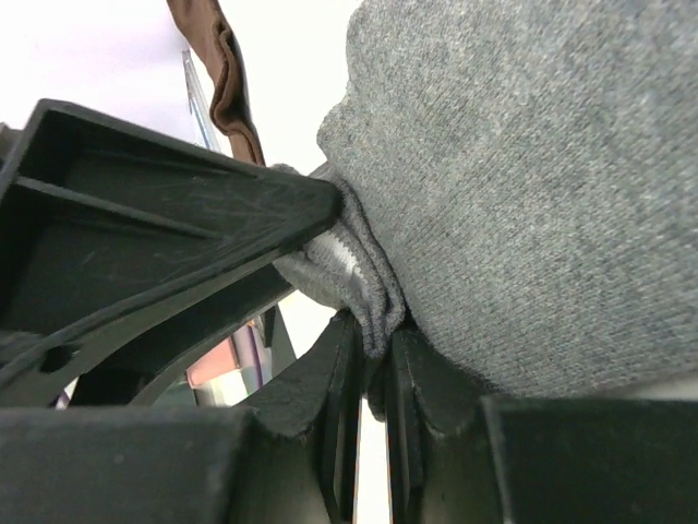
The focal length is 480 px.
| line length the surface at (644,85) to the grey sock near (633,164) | 1 cm |
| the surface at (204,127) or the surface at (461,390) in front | the surface at (461,390) |
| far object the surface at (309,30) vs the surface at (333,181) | the surface at (309,30) |
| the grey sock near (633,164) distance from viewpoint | 6 cm |
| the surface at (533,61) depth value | 7 cm |
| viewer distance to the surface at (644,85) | 6 cm |
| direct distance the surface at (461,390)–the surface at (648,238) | 4 cm |
